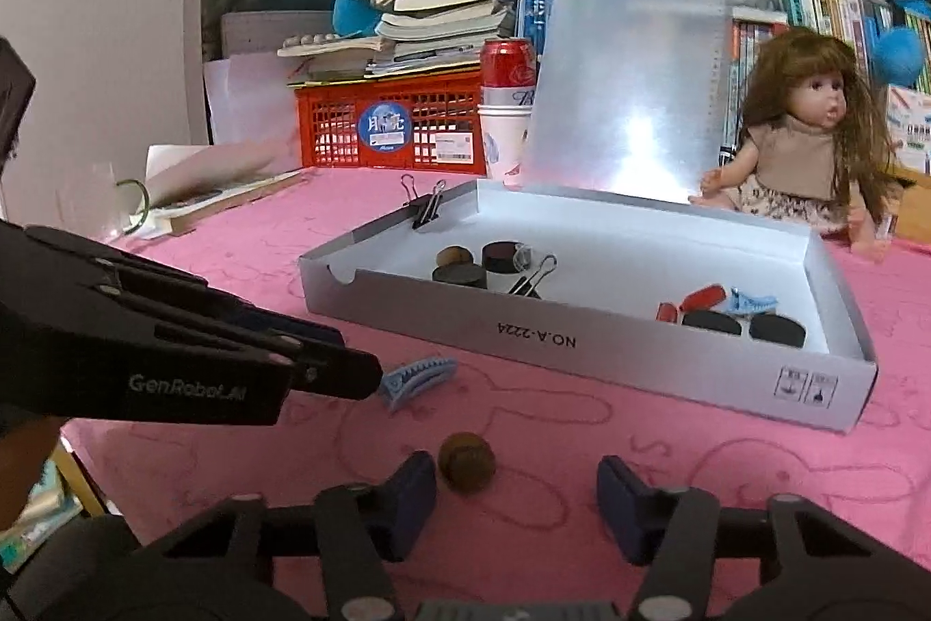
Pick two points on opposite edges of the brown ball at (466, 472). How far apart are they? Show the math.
Physical span: about 2.2 cm
Opposite edges: (466, 432), (466, 496)
Apparent span = 496 - 432 = 64 px
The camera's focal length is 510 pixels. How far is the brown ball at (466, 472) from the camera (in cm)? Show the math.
Depth = focal length * physical span / apparent span = 510 * 2.2 / 64 = 17.5 cm
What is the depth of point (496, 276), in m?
0.329
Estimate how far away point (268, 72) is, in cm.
67.1
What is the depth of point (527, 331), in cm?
22.8
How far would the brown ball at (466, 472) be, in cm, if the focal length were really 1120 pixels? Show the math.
Depth = focal length * physical span / apparent span = 1120 * 2.2 / 64 = 38.5 cm
